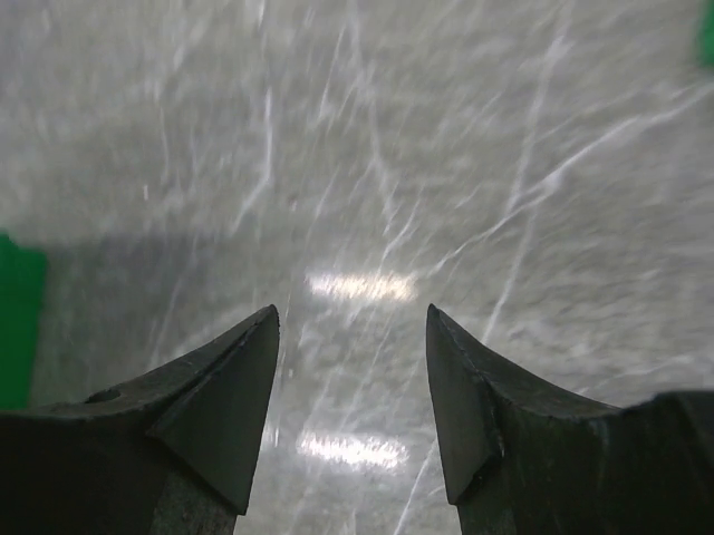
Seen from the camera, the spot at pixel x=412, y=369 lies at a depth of 37 cm.
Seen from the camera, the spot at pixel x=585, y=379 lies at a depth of 34 cm.
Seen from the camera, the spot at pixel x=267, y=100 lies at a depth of 45 cm.
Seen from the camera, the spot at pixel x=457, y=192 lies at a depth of 38 cm.
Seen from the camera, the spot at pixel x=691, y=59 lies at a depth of 35 cm.
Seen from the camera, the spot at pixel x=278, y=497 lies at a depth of 39 cm.
